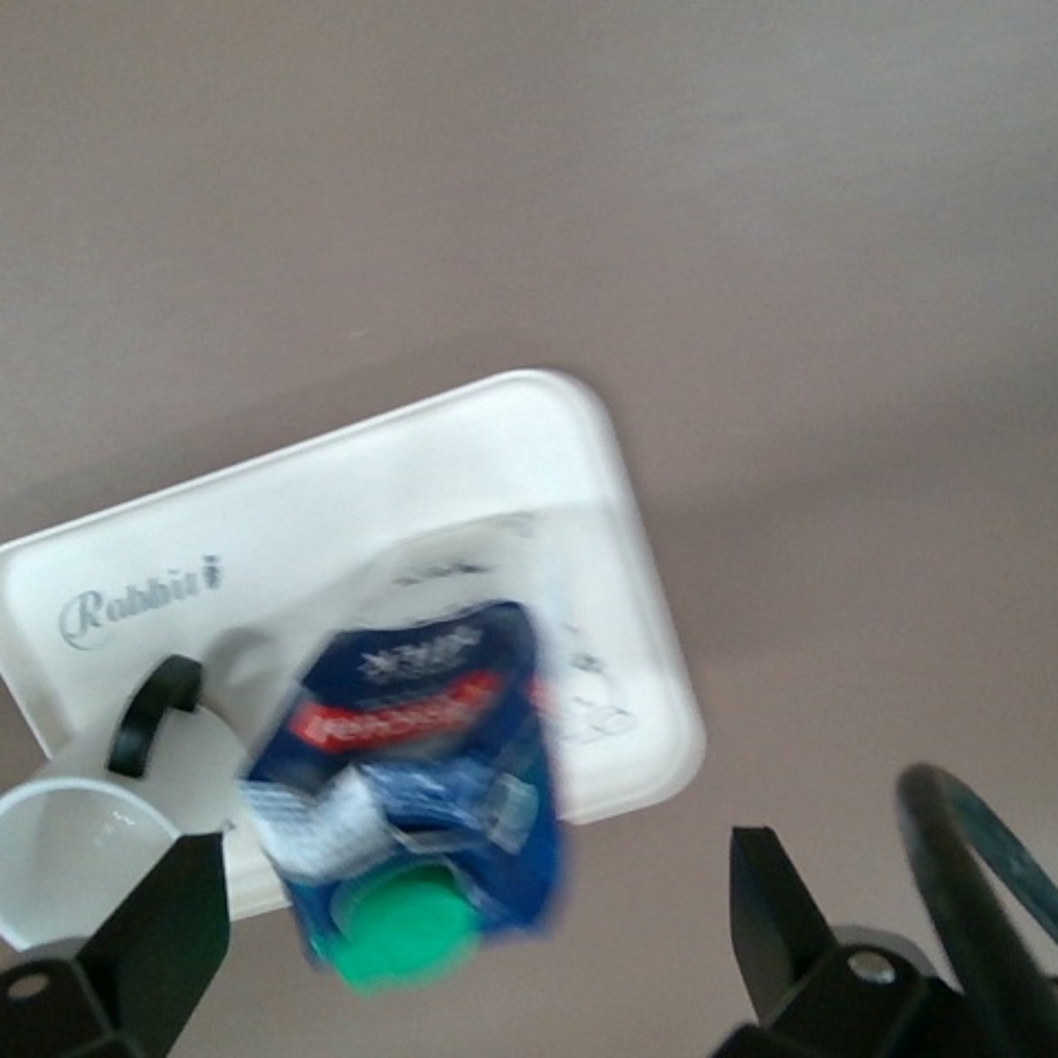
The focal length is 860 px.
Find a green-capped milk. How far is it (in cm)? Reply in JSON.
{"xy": [411, 772], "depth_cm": 21.4}
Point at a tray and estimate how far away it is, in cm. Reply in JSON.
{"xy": [488, 494], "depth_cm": 38.1}
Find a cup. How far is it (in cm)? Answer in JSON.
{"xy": [54, 860], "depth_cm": 37.3}
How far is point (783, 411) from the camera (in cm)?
37.9
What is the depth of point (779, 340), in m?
0.37
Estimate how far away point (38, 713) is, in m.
0.41
